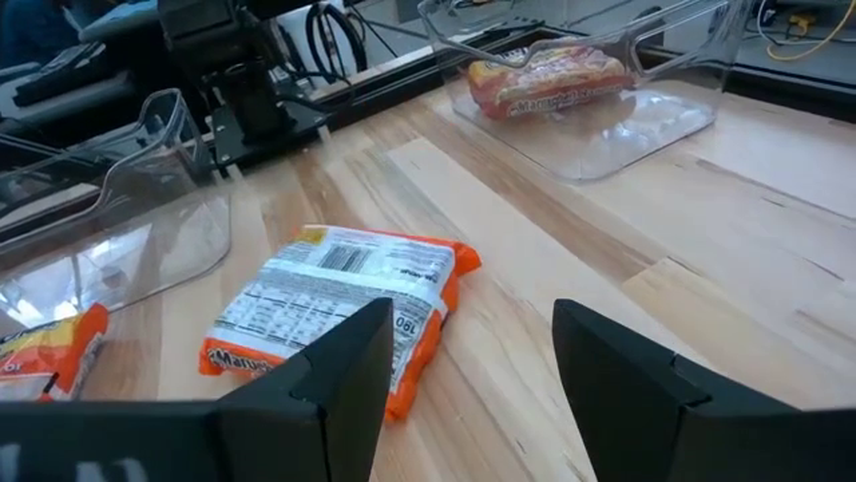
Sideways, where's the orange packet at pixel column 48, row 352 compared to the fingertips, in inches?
10.3 inches to the left.
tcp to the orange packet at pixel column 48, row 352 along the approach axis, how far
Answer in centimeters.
14.2 centimeters.
